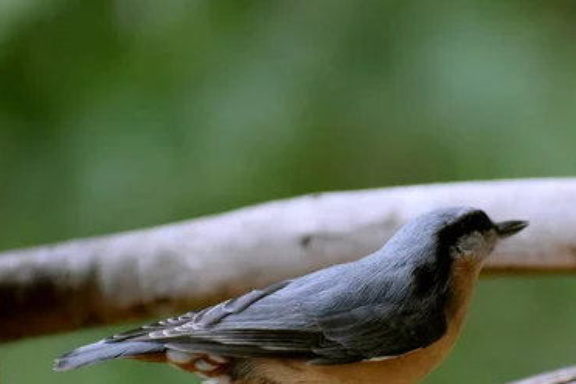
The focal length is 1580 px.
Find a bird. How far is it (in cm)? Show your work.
Pixel: (325, 338)
Edges: (55, 366), (525, 226)
Size in pixels = sqrt((525 - 55)^2 + (366 - 226)^2) = 490 px
Real size: about 13.5 cm
Distance = focal length * real size / size in pixels = 1580 * 13.5 / 490 = 43.5 cm
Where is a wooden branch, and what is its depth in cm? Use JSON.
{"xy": [373, 215], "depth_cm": 57.5}
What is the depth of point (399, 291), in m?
0.436
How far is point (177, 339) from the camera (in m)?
0.427
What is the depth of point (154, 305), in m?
0.592
